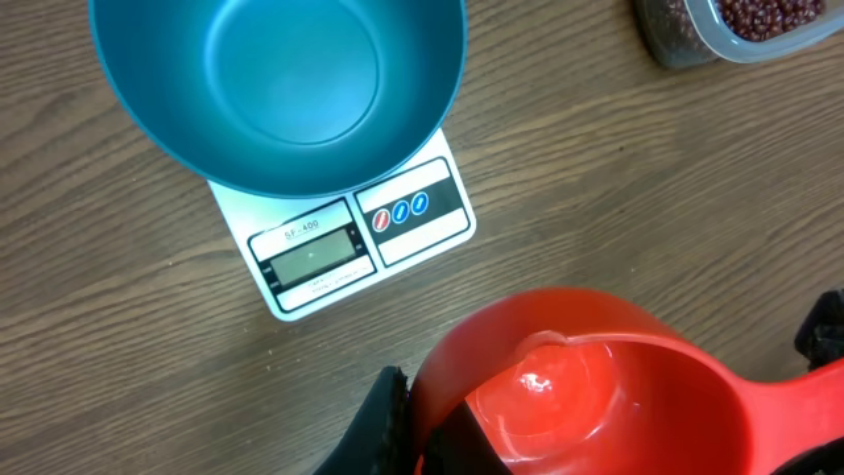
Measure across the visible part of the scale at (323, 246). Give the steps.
Physical size ≈ 15.1 cm
Edges: (243, 255), (453, 160)
Size in the image = √((453 − 243)² + (255 − 160)²) = 230 px
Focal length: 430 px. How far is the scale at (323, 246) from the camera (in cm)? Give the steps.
Distance from the camera = focal length × physical size ÷ size in the image = 430 × 15.1 ÷ 230 = 28.2 cm
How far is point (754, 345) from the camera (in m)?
0.375
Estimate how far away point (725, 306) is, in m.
0.368
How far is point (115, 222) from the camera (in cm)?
27.1
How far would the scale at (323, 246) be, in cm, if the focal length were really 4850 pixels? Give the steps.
Distance from the camera = focal length × physical size ÷ size in the image = 4850 × 15.1 ÷ 230 = 318.4 cm
